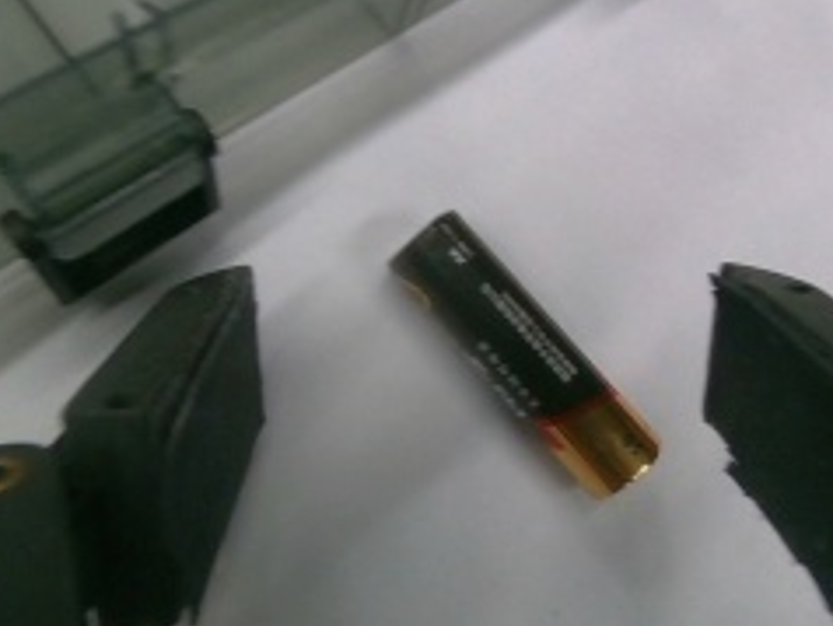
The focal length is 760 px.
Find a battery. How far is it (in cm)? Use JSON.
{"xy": [526, 354], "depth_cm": 11.4}
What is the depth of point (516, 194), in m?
0.137
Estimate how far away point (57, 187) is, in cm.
8.5
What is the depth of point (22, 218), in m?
0.087
